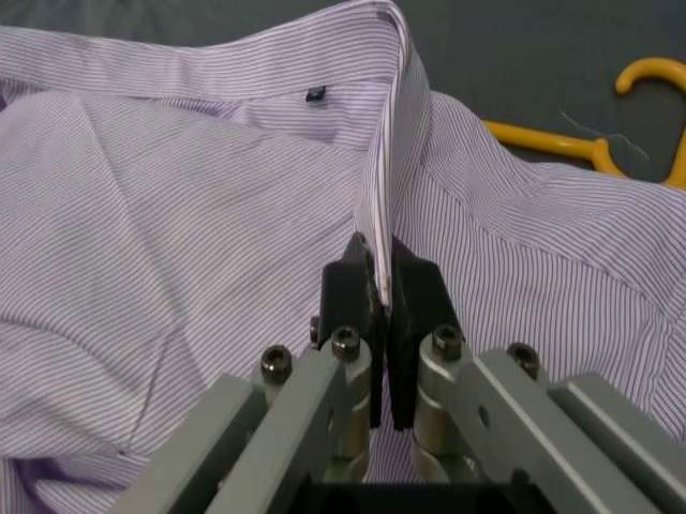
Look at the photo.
Of the shirt at pixel (161,214) and pixel (548,277), nearest the camera position is pixel (548,277).
The nearer to the camera, of pixel (531,232) and pixel (273,448), is pixel (273,448).
Of pixel (292,288) and pixel (426,352), the shallower in depth is pixel (426,352).
The vector from the shirt at pixel (161,214) to pixel (531,232) has a length of 199mm.
The distance separating pixel (662,91) and pixel (273,448) is roughly 367mm.
